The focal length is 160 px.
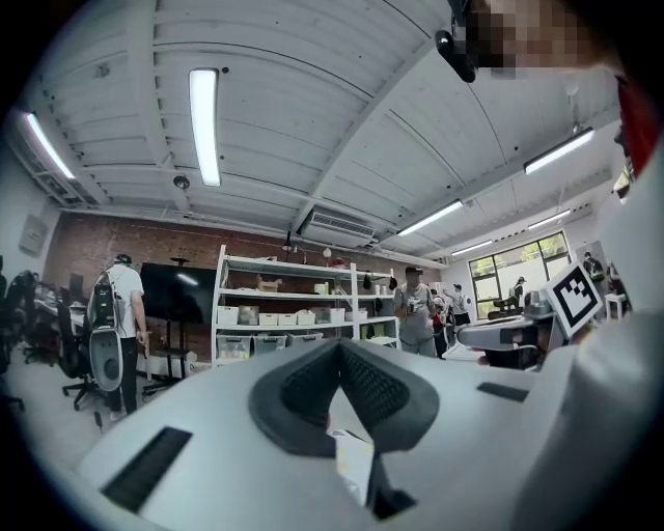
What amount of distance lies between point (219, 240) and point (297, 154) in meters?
1.855

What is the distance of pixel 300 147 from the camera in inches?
56.86

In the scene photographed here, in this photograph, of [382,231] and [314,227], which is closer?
[314,227]

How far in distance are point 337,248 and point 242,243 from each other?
72.14 inches

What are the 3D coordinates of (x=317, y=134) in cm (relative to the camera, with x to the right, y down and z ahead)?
(-20.0, -130.4, 131.0)

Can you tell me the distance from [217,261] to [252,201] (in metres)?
1.114

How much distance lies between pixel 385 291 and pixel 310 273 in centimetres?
147.7

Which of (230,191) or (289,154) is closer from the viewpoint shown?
(289,154)

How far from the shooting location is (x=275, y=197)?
2.193m

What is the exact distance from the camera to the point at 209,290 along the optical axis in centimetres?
164.2

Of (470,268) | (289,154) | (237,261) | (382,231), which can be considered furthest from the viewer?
(470,268)

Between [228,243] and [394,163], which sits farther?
[228,243]

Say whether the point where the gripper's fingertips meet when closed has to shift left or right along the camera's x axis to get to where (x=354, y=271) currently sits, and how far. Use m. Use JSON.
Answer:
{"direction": "right", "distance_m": 0.271}

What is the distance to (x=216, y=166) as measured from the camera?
111.8 cm

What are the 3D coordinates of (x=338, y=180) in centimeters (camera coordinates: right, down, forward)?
(1.4, -111.1, 196.9)

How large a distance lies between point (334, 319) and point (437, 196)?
2570mm

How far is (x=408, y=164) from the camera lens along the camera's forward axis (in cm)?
166.3

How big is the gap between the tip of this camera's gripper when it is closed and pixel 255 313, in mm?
2000

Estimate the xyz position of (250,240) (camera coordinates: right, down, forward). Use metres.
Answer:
(-1.512, -0.396, 2.488)

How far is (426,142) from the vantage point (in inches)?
51.89

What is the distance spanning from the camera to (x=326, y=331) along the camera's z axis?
2.686 m

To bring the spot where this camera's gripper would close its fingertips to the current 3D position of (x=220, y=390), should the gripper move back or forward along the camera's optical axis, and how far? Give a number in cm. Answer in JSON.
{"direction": "back", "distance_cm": 4.7}

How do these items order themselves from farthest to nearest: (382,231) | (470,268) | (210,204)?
1. (470,268)
2. (382,231)
3. (210,204)

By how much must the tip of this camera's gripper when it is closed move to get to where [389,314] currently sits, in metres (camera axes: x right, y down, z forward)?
(1.029, 0.988, 2.841)

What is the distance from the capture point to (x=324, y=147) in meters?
1.470

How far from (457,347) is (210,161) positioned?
9.473 feet

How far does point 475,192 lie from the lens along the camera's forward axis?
1.729 meters
